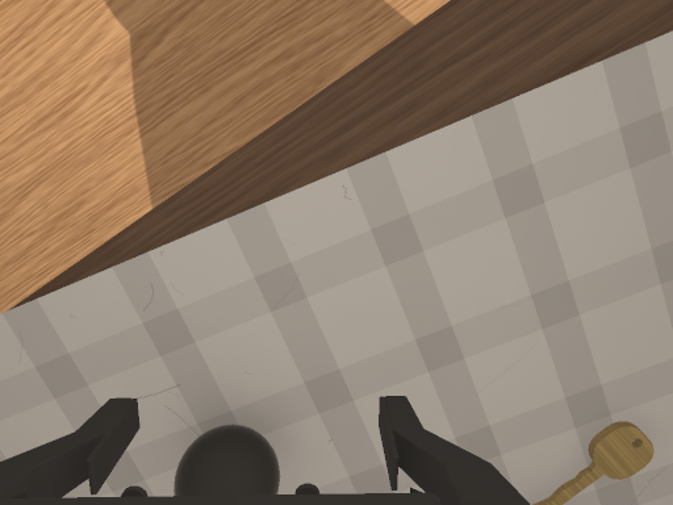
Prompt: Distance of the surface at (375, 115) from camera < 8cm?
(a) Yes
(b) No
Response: b

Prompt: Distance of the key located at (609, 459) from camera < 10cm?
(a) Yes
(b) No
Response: b

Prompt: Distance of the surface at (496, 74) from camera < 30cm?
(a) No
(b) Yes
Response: b

